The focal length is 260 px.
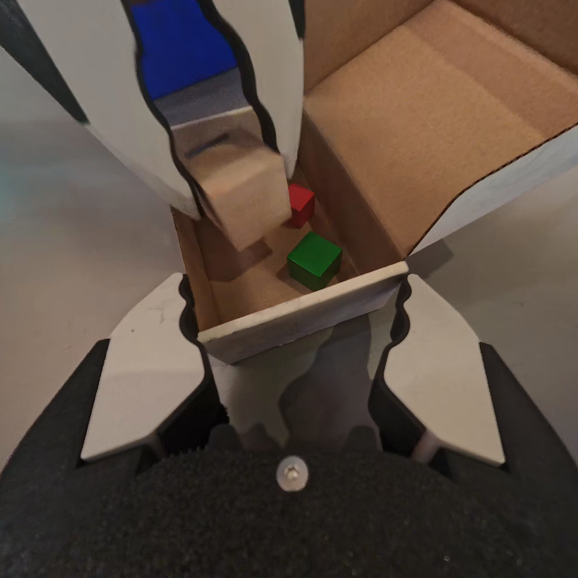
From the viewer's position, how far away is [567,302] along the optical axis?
0.17 meters

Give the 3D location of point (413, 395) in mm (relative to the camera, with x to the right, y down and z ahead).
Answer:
(32, 27, 66)

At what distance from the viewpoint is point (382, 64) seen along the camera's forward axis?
0.16 meters

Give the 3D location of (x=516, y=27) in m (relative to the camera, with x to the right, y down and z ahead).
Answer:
(0.113, -0.130, 0.129)

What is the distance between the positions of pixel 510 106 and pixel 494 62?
3.1cm

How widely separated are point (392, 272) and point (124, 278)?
0.597ft

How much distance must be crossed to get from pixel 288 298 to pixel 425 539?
0.466 ft

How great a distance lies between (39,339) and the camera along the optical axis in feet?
0.58

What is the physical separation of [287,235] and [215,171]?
0.08 m

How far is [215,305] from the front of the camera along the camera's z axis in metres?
0.18

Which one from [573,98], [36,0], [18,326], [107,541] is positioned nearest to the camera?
[107,541]

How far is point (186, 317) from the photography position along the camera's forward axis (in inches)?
3.79

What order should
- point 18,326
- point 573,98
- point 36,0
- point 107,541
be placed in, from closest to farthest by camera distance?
point 107,541
point 36,0
point 573,98
point 18,326

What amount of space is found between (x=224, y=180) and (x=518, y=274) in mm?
197

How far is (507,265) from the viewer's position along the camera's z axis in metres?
0.18

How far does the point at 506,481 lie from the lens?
50mm

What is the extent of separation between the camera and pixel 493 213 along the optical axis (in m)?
0.20

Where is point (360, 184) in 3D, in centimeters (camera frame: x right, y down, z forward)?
(4.0, -5.8, 14.6)

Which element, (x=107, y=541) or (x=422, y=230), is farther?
(x=422, y=230)

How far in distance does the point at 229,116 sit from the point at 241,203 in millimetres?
98

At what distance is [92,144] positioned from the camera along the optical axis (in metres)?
0.26

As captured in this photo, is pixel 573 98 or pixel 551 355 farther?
pixel 551 355
